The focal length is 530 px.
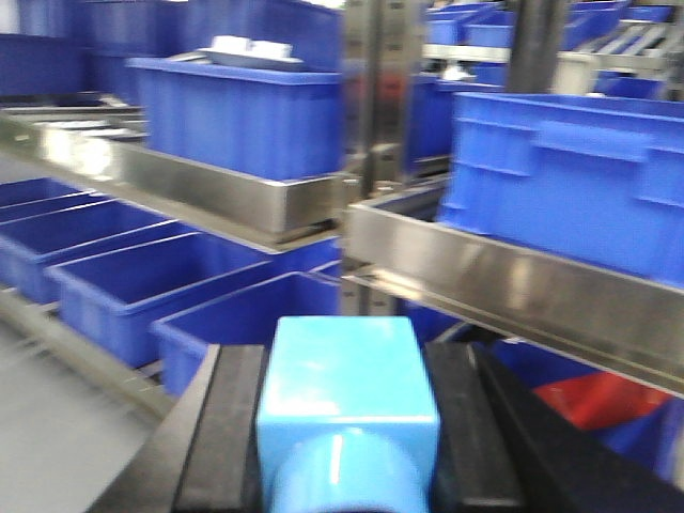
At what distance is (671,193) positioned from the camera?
20.21 inches

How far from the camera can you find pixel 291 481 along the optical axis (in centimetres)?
8.7

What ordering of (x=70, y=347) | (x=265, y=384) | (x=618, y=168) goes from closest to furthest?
(x=265, y=384)
(x=618, y=168)
(x=70, y=347)

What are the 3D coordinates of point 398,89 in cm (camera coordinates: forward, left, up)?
(72.9, -8.0, 20.5)

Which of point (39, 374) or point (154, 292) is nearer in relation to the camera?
point (154, 292)

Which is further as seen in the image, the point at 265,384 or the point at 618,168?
the point at 618,168

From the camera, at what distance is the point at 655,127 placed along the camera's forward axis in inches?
19.73

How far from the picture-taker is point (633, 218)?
54.5 cm

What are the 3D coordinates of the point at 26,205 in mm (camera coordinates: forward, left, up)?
(1837, 1070, 112)

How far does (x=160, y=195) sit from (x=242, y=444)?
2.864 ft

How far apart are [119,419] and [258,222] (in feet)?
3.705

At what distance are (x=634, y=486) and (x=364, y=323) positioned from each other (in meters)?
0.061

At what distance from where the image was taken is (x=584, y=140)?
546 millimetres

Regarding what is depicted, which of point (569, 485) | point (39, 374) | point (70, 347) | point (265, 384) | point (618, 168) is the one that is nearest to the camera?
point (569, 485)

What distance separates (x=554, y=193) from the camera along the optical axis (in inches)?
23.14

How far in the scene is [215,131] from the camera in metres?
0.852

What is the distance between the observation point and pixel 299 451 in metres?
0.091

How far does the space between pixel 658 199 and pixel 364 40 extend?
410 mm

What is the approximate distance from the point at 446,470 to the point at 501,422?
1.3 centimetres

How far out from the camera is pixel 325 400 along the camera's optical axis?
96 mm

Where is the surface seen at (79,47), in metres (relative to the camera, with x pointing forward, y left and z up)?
(1.521, 0.735, 0.542)

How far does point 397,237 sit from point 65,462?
50.77 inches

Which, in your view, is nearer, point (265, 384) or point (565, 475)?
point (565, 475)
